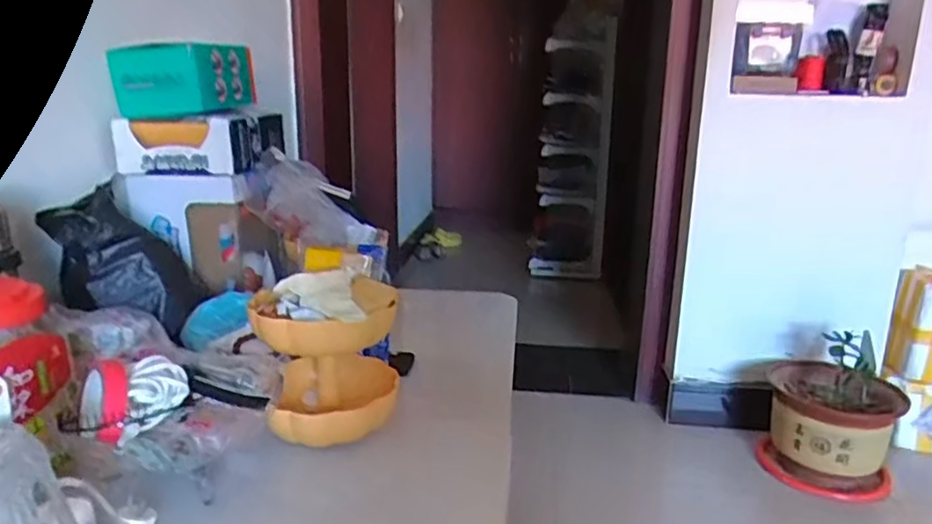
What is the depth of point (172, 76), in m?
1.122
